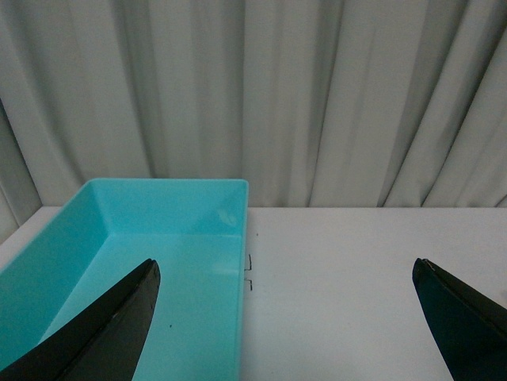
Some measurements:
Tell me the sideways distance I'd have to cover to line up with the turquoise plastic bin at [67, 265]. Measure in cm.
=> 25.2 centimetres left, approximately.
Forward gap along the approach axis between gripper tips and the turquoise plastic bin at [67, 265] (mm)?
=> 234 millimetres.
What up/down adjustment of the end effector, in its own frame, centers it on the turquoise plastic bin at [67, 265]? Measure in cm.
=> The gripper should go 21.7 centimetres down.
